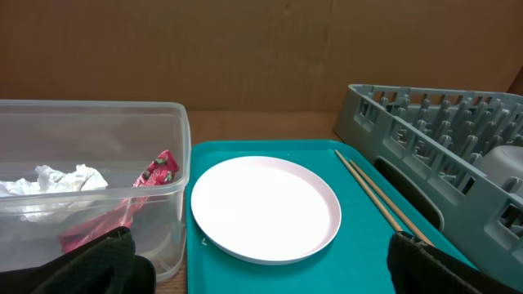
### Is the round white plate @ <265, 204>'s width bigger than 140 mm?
Yes

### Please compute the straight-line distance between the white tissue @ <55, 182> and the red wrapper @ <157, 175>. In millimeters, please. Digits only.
110

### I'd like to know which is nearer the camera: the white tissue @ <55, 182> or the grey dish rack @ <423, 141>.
white tissue

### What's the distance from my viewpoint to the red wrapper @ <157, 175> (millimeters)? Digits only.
291

